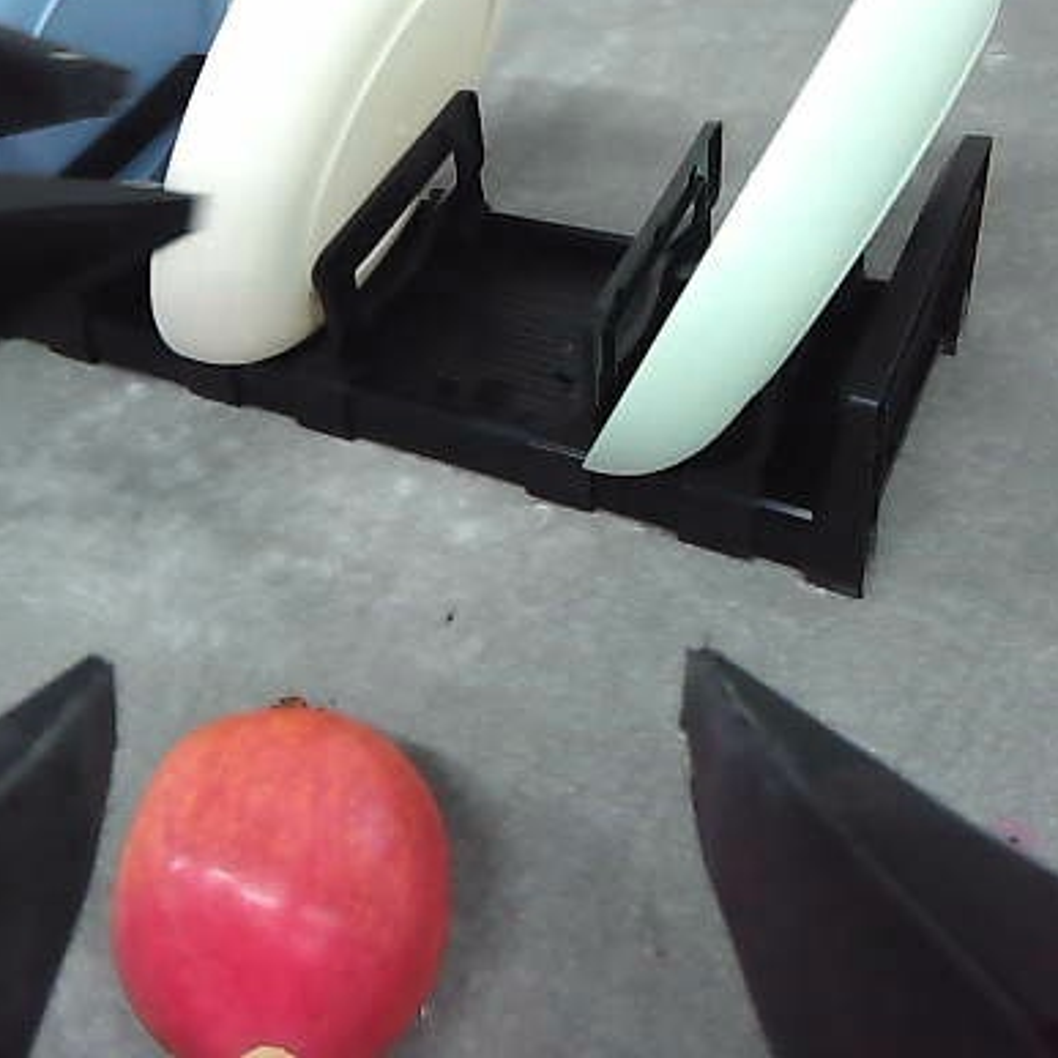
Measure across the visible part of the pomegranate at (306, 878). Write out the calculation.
Physical span ≈ 7.4 cm
Endpoints: (118, 878), (452, 878)
Span in the image = 452 − 118 = 334 px
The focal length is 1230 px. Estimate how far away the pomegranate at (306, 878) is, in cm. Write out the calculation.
Distance = focal length × physical span ÷ span in the image = 1230 × 7.4 ÷ 334 = 27.3 cm
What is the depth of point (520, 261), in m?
0.477
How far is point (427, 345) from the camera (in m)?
0.453
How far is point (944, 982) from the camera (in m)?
0.076
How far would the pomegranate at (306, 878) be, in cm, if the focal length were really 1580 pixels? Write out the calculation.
Distance = focal length × physical span ÷ span in the image = 1580 × 7.4 ÷ 334 = 35.0 cm
